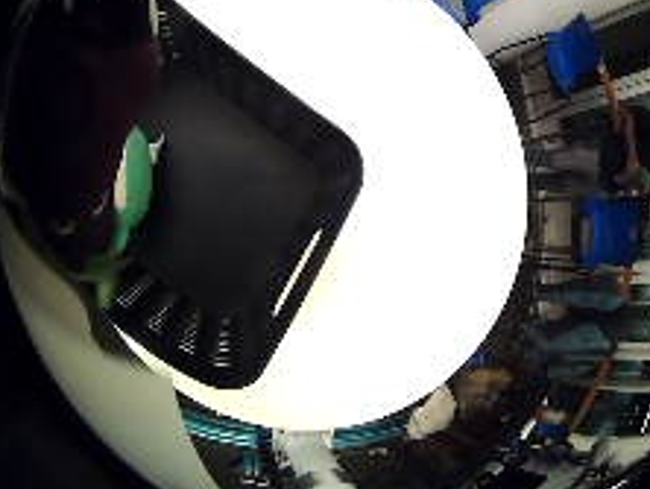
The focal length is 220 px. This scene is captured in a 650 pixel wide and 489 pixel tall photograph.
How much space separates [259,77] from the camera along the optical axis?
6.90 inches

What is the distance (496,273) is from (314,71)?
2.093 feet

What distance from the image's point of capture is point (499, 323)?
1639 millimetres

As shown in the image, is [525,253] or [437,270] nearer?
[437,270]

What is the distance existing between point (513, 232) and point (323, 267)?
1.776 feet

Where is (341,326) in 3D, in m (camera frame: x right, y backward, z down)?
(0.022, -0.386, 0.140)

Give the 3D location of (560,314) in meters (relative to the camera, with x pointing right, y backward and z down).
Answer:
(2.416, -1.606, 1.115)

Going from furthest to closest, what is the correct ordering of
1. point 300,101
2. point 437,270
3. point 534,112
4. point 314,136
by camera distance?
point 534,112, point 437,270, point 314,136, point 300,101

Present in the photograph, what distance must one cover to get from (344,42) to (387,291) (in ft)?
1.585

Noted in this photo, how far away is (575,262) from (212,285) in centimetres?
257.4

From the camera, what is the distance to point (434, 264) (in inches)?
16.52

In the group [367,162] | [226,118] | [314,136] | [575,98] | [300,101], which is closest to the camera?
[300,101]

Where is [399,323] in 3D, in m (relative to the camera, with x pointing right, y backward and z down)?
(0.132, -0.417, 0.159)

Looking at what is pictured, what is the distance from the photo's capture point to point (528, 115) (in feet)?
5.237

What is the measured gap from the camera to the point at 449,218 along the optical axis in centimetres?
41.5

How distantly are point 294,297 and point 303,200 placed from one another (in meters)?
0.147

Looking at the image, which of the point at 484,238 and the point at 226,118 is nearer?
the point at 226,118

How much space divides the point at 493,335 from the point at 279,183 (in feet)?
7.311

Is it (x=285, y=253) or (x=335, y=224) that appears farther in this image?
(x=285, y=253)

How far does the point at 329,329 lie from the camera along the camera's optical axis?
0.382 metres

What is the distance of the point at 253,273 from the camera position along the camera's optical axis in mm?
322

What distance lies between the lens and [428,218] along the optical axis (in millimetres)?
400

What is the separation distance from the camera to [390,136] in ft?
1.163
